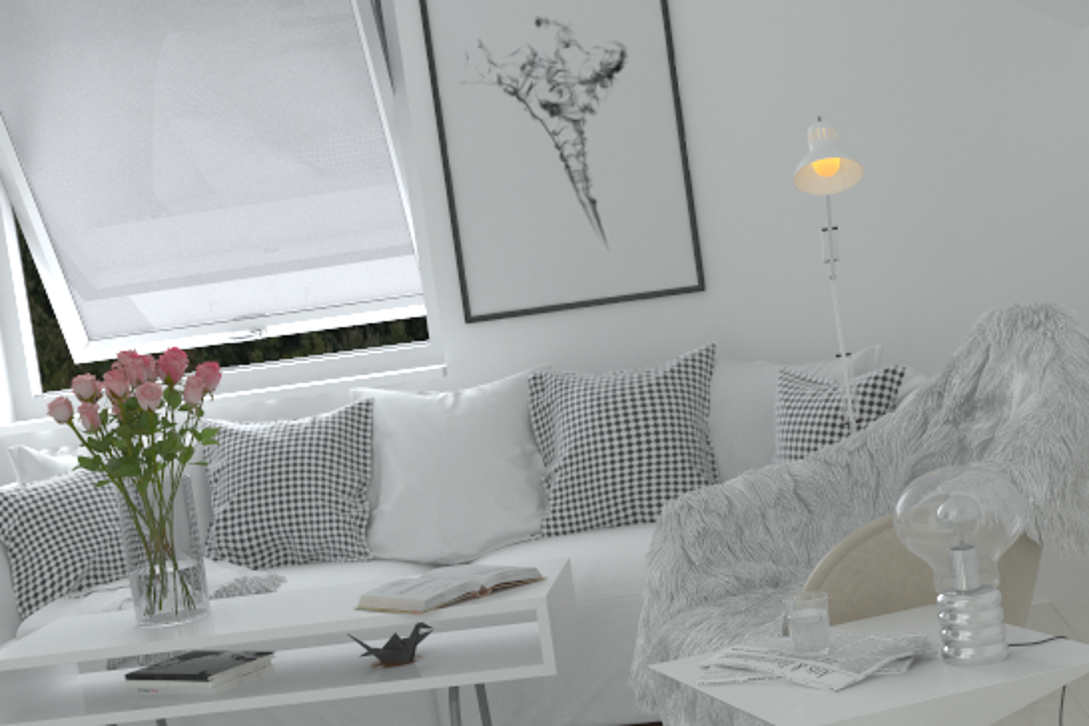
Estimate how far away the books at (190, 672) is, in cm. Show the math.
Edges: (127, 672), (267, 669)
Actual size ≈ 30.5 cm
Size in pixels = √((267 - 127)² + (672 - 669)²) = 140 px
Focal length ≈ 1770 px
Distance from the camera = focal length × actual size / size in pixels = 1770 × 30.5 / 140 = 385.6 cm
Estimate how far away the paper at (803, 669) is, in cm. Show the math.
Edges: (703, 671), (932, 650)
Actual size ≈ 34.3 cm
Size in pixels = √((932 - 703)² + (671 - 650)²) = 230 px
Distance from the camera = focal length × actual size / size in pixels = 1770 × 34.3 / 230 = 264.0 cm
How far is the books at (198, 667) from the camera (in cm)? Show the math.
Edges: (130, 671), (268, 664)
Actual size ≈ 30.1 cm
Size in pixels = √((268 - 130)² + (671 - 664)²) = 138 px
Distance from the camera = focal length × actual size / size in pixels = 1770 × 30.1 / 138 = 386.1 cm
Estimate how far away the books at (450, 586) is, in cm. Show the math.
Edges: (362, 609), (530, 567)
Actual size ≈ 36.4 cm
Size in pixels = √((530 - 362)² + (609 - 567)²) = 173 px
Distance from the camera = focal length × actual size / size in pixels = 1770 × 36.4 / 173 = 372.4 cm
